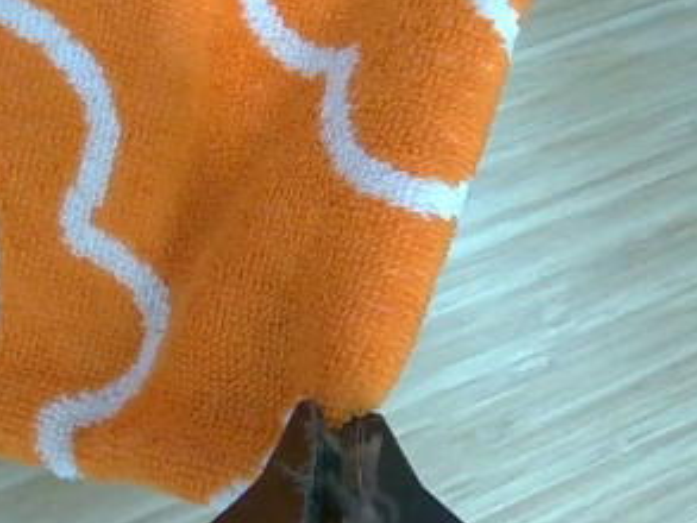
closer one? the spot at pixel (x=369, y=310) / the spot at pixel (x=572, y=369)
the spot at pixel (x=369, y=310)

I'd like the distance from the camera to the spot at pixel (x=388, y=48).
roughly 6.6 inches

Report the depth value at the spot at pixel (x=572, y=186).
roughly 8.4 inches

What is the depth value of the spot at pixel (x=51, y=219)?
roughly 6.6 inches

